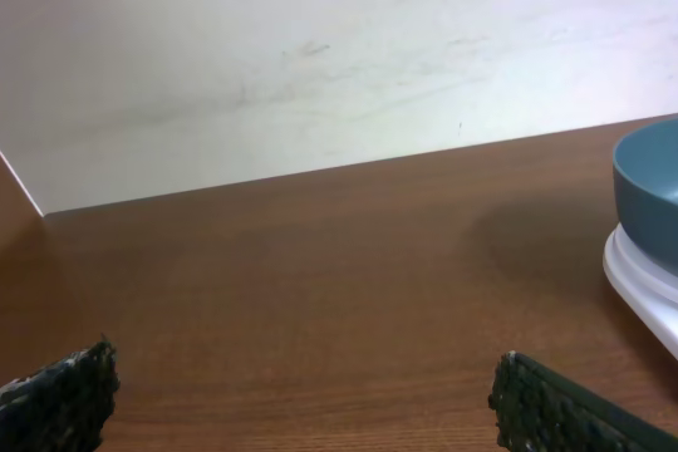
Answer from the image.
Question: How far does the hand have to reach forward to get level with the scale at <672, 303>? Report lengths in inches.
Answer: approximately 5.6 inches

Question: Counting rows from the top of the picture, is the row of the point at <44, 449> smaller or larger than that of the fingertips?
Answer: larger

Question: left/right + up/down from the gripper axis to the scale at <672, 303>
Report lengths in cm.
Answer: right 23.4 centimetres, down 8.8 centimetres

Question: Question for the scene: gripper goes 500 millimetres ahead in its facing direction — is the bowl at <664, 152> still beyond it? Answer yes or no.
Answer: no

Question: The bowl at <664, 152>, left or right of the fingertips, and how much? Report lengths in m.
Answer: right 0.273 metres

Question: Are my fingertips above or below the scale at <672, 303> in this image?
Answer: below

